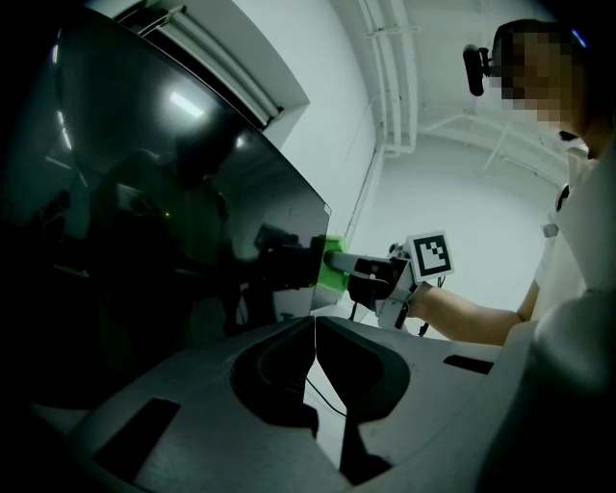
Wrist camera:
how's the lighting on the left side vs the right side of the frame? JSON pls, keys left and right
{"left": "dark, with reflections on the glossy black surface", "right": "brighter, with pale walls and ceiling"}
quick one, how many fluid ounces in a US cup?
8 fluid ounces
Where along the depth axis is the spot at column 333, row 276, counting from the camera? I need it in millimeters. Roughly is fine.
239
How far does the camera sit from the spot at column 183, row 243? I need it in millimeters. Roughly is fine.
78
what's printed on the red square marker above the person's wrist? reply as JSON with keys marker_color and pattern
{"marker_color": "black and white, not red", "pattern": "blocky fiducial-style pattern"}
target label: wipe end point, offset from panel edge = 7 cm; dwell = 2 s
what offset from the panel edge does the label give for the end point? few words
7 cm
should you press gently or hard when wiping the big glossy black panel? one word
Gently
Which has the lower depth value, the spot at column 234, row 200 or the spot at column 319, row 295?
spot at column 234, row 200
